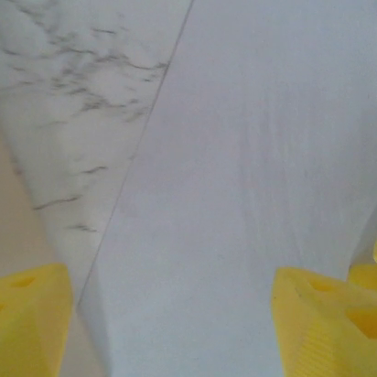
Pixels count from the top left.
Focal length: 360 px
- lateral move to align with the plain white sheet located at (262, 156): right by 4.4 centimetres
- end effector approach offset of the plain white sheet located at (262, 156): 9.3 centimetres
